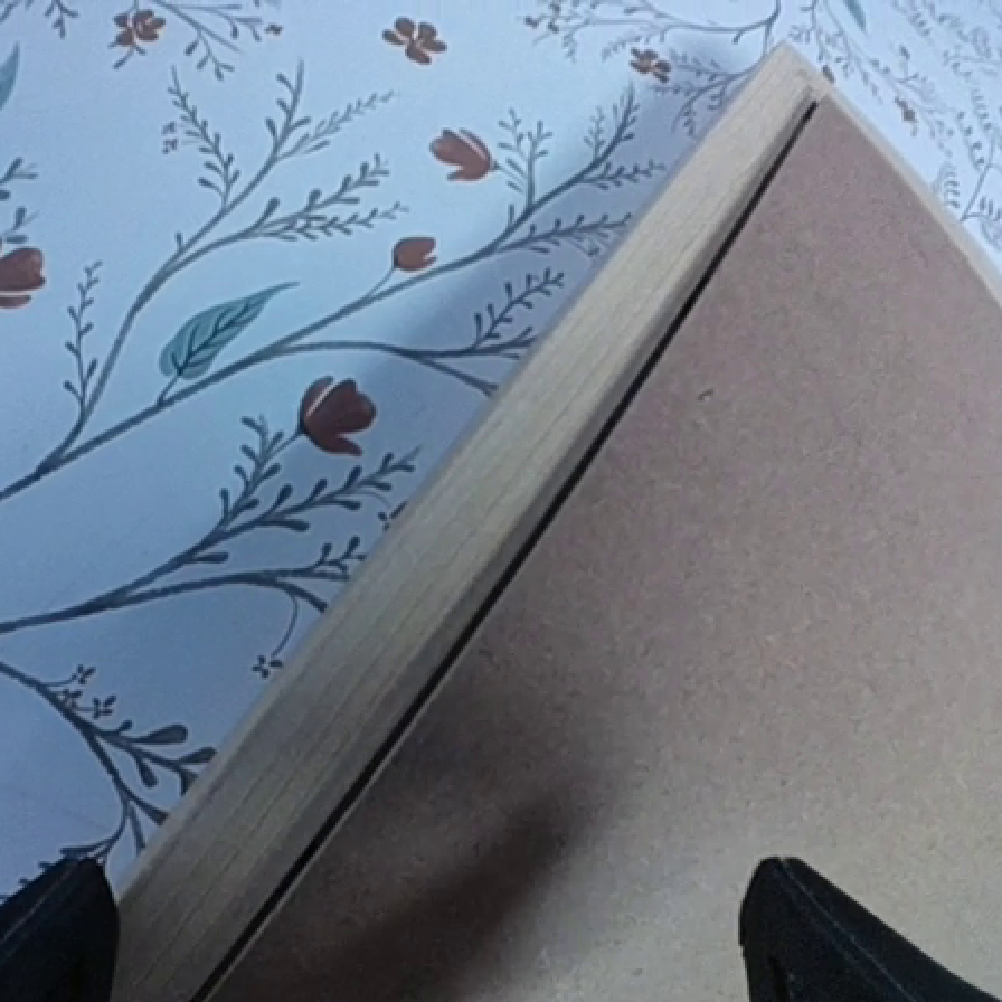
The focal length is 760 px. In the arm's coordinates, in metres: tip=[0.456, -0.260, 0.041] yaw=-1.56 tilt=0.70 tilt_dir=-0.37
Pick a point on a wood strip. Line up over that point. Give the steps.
Wood strip: pixel (242, 828)
Going straight down, the gripper lands at: (396, 880)
Offset right in the image ≈ -0.024 m
Offset up in the image ≈ 0.008 m
Image right, in the arm's axes = (cos(yaw), sin(yaw)) = (cos(-1.56), sin(-1.56)) = (0.011, -1.000)
Image up, in the arm's axes = (-sin(yaw), cos(yaw)) = (1.000, 0.011)
Move = offset right × image right + offset up × image up = -0.024 × (0.011, -1.000) + 0.008 × (1.000, 0.011) = (0.008, 0.024) m
Target = tip + move = (0.456, -0.260) + (0.008, 0.024) = (0.464, -0.236) m
Distance to move = √(0.008² + 0.024²) = 0.025 m
Lined up before the move (within 0.02 m)? 0.025 ≥ 0.02, so no
